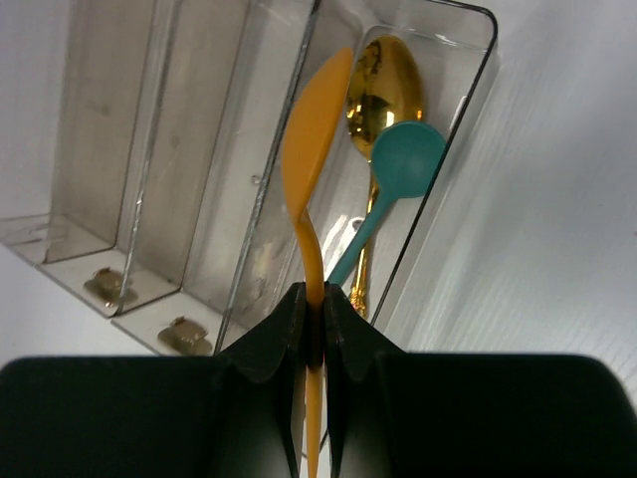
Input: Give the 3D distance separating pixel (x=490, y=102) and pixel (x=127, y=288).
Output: 27.2 centimetres
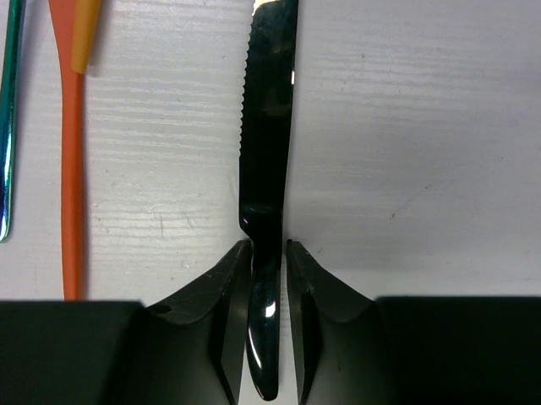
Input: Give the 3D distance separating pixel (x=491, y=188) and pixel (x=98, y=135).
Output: 16.3 centimetres
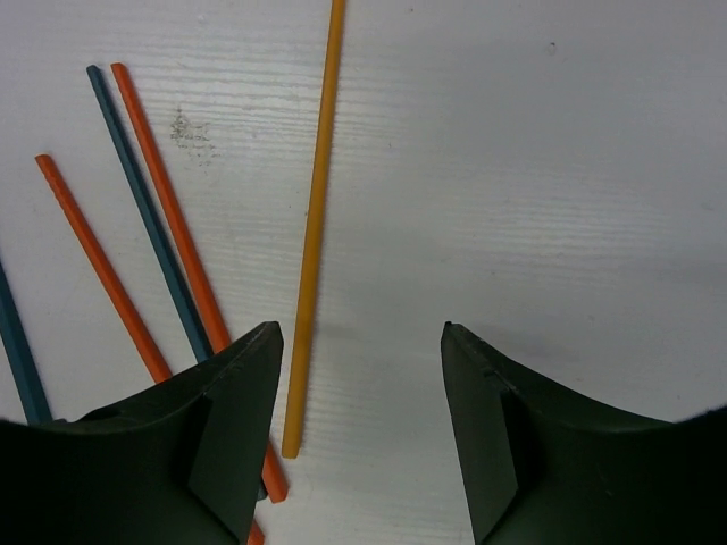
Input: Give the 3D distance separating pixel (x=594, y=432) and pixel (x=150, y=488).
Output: 5.9 centimetres
